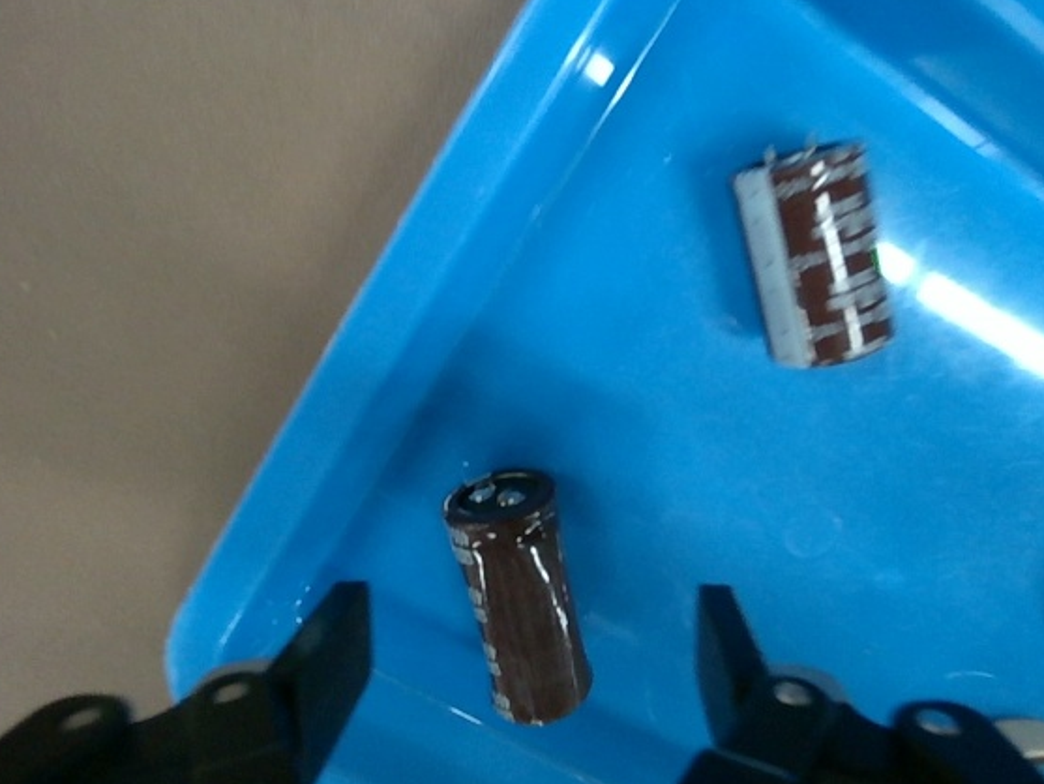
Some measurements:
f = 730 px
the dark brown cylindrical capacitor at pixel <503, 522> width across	0.9in
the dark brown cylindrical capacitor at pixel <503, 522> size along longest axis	2.6in
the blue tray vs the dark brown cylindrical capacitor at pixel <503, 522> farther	the blue tray
